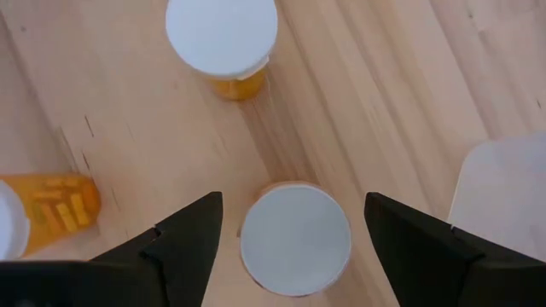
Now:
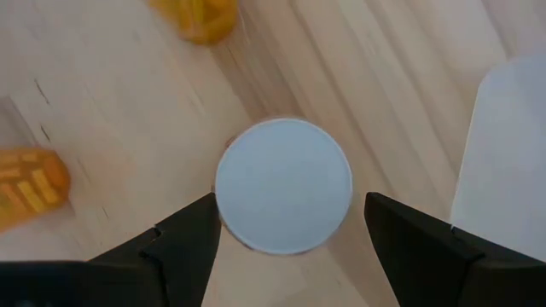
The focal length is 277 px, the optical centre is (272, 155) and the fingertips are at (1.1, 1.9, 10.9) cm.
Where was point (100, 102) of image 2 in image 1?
[138, 140]
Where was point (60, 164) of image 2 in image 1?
[95, 190]
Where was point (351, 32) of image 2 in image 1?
[358, 103]
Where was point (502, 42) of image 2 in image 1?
[486, 124]
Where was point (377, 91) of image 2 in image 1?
[376, 153]
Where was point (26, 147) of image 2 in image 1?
[69, 174]
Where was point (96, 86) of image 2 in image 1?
[137, 126]
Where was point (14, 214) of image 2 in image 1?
[50, 232]
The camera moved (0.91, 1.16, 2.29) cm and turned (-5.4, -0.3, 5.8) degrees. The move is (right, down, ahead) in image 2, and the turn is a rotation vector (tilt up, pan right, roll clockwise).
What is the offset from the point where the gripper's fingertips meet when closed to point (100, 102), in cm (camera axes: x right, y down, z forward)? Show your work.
In image 1: (138, 140)
Lens distortion: small
Without the rotation = (138, 140) rotated by (5.4, 0.3, -5.8) degrees = (137, 127)
Disparity in x = 137 - 100 = 37 px
Pixels from centre = 137 - 272 = -135 px
Depth = (focal length * move right - pixels from centre * move ahead) / disparity = (277 * 0.91 - (-135) * 2.29) / 37 = (252.07 - (-309.15)) / 37 = 561.22 / 37 = 15.2 cm
Right of the camera = (x - centre x) * depth / focal length = (100 - 272) * 15.2 / 277 = -9.4 cm
Down from the camera = (y - centre y) * depth / focal length = (102 - 155) * 15.2 / 277 = -2.9 cm
From the fingertips = (right, down, depth) - fingertips = (-9.4, -2.9, 15.2) - (1.1, 1.9, 10.9) = (-10.5, -4.8, 4.3) cm
Between the fingers? no
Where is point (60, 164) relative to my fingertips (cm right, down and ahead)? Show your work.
In image 1: (95, 190)
Lens distortion: small
Without the rotation = (95, 190) rotated by (5.4, 0.3, -5.8) degrees = (102, 181)
Disparity in x = 102 - 60 = 42 px
Pixels from centre = 102 - 272 = -170 px
Depth = (focal length * move right - pixels from centre * move ahead) / disparity = (277 * 0.91 - (-170) * 2.29) / 42 = (252.07 - (-389.3)) / 42 = 641.37 / 42 = 15.3 cm
Right of the camera: about -11.9 cm
Down from the camera: about 0.5 cm
From the fingertips = (right, down, depth) - fingertips = (-11.9, 0.5, 15.3) - (1.1, 1.9, 10.9) = (-13.0, -1.4, 4.4) cm
Between the fingers? no
